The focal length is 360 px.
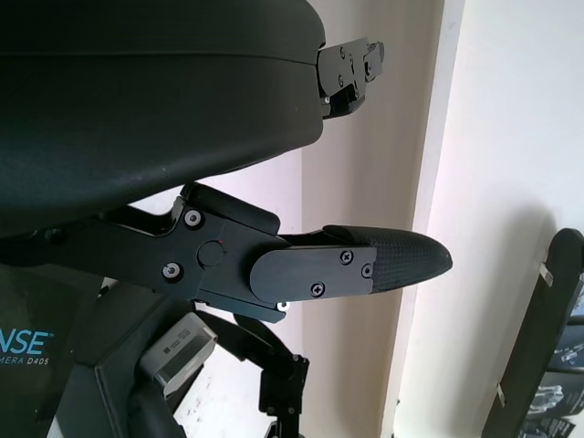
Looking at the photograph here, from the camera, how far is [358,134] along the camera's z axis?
68.8 cm

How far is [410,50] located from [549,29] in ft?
0.68

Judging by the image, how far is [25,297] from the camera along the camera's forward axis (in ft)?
0.45

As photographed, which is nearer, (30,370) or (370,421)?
(30,370)

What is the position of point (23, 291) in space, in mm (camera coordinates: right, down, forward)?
(-104, 30, 138)

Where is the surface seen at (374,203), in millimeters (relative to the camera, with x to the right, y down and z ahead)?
(171, -25, 738)

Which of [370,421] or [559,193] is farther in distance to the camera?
[370,421]

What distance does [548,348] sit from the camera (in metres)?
0.76

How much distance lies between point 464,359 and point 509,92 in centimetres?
63.4

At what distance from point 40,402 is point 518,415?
1077mm

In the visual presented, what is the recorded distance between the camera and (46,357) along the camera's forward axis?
0.14 meters

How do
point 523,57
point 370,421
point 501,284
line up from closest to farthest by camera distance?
point 523,57 → point 501,284 → point 370,421

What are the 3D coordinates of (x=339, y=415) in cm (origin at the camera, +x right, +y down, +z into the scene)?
(14.5, 60.0, 106.3)

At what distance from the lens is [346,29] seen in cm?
61.1

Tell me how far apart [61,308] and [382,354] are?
88.2 centimetres

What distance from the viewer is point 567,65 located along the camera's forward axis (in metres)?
0.57

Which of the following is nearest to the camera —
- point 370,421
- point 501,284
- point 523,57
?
point 523,57

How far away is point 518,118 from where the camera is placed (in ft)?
2.00

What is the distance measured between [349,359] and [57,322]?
0.90m

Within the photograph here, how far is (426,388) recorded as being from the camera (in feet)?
3.09

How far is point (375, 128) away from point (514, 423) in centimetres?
82.9

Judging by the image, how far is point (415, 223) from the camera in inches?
26.66
